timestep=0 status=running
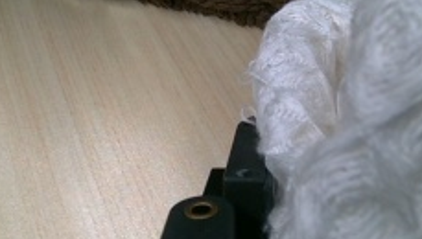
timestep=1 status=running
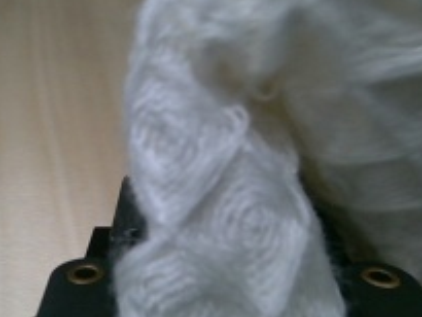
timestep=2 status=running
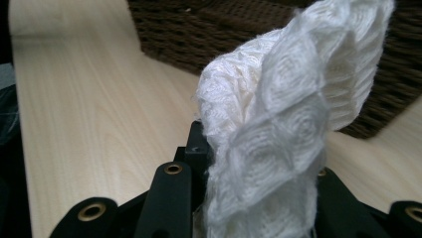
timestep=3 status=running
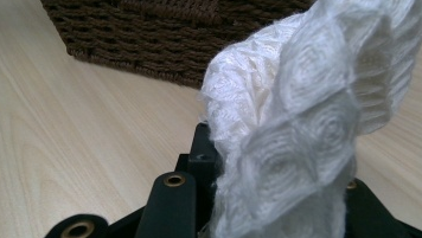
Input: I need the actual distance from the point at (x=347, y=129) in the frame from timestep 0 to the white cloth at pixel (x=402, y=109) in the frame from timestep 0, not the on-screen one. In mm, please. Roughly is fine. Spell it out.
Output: Nine millimetres
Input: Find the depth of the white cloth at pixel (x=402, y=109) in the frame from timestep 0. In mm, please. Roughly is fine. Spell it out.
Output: Fifty-two millimetres
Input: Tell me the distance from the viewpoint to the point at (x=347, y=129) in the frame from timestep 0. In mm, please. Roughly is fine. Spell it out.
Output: Fifty-eight millimetres
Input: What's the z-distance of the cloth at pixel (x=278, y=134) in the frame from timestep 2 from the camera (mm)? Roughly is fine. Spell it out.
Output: Fifty-nine millimetres
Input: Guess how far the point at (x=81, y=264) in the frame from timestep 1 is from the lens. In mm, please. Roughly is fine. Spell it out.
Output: Seventy-eight millimetres
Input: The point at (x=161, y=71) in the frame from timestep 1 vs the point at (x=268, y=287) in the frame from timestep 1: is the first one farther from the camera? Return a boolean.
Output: True
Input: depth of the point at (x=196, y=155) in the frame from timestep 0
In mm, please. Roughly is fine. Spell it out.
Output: One hundred thirty-four millimetres
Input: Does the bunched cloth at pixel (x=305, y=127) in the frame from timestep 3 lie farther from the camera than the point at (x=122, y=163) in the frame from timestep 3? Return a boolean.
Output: False
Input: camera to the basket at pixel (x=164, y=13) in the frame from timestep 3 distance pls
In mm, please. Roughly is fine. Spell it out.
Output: One hundred ninety-three millimetres
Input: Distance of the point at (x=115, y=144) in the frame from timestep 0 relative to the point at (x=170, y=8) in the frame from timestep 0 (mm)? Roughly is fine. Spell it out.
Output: Fifty-eight millimetres
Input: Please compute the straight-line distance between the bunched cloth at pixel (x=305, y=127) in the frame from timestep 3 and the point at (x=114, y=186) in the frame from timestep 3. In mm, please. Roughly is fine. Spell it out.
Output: One hundred sixty-one millimetres
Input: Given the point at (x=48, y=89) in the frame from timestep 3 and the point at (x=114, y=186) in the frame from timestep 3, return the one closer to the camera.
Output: The point at (x=114, y=186) in the frame from timestep 3
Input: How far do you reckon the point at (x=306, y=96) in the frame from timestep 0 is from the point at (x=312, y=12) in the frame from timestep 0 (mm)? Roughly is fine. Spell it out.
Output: Nineteen millimetres
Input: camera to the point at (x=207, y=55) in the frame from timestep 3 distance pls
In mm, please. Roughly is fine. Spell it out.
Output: Two hundred six millimetres
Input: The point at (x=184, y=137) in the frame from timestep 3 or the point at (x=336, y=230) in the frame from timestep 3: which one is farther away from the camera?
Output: The point at (x=184, y=137) in the frame from timestep 3
